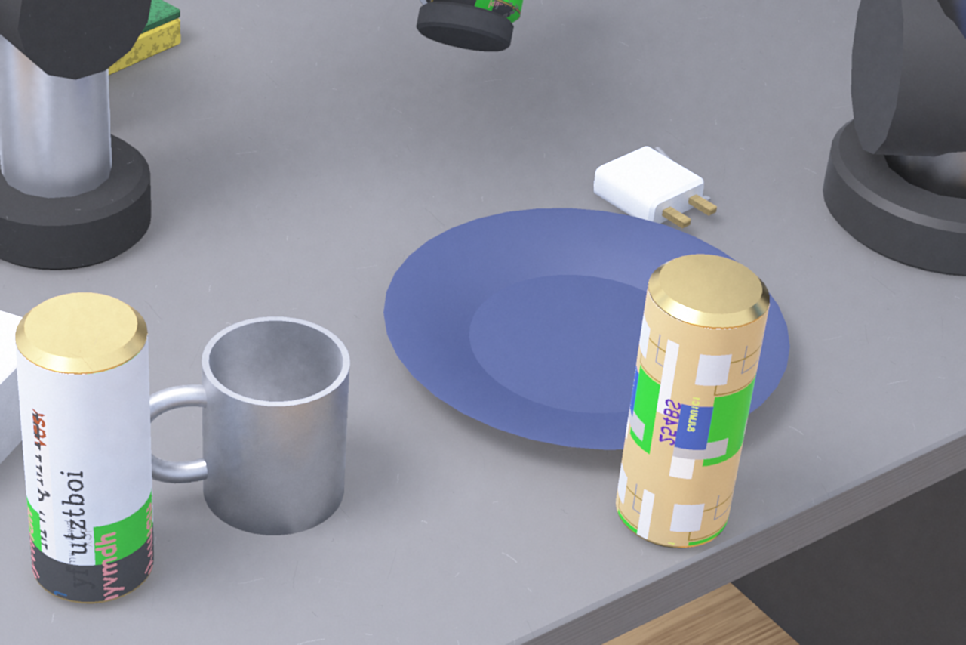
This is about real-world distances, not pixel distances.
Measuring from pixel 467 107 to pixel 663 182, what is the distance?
0.15m

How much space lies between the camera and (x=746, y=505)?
97.2 cm

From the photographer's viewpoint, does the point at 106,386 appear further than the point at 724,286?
No

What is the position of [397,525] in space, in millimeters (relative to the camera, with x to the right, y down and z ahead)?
(-40, 94, 942)

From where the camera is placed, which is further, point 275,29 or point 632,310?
point 275,29

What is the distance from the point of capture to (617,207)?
1.17 m

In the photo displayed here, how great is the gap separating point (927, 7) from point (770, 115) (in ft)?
0.66

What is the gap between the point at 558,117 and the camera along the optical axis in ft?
4.12

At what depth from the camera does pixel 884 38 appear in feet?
3.67

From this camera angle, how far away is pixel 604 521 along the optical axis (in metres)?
0.95

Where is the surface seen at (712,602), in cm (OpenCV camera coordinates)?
(22.8, 27.8, 202.6)

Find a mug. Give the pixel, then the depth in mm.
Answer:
(266, 442), 898 mm

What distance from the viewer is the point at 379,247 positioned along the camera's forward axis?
1.12 m

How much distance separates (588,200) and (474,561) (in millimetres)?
317

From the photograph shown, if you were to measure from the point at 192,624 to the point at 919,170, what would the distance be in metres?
0.51

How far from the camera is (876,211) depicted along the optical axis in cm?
114.1

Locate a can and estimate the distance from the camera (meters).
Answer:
(690, 399), 0.887 meters

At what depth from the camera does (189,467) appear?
0.93 meters

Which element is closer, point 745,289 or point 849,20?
point 745,289
